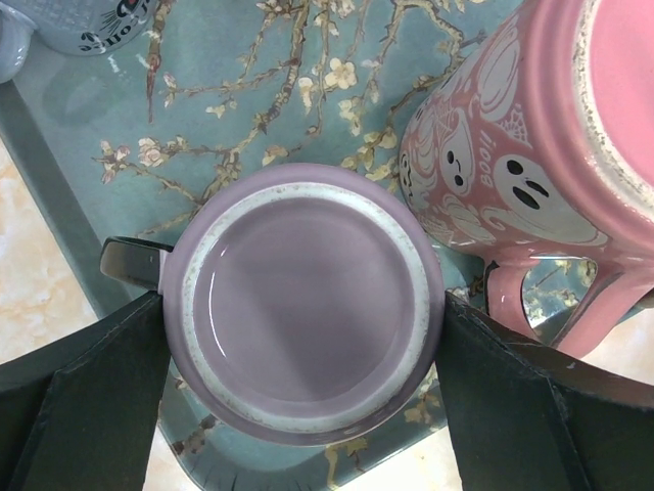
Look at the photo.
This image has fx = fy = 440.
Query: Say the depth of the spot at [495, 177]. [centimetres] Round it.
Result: 13
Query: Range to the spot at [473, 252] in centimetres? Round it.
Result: 20
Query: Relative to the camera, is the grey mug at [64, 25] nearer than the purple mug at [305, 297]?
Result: No.
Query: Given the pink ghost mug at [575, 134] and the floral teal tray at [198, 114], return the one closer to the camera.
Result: pink ghost mug
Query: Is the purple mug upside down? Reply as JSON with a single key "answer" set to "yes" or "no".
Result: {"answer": "yes"}
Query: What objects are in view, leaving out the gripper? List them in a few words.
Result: Three mugs, a tray, a marbled surface
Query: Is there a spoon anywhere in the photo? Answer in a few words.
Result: No, no spoon visible
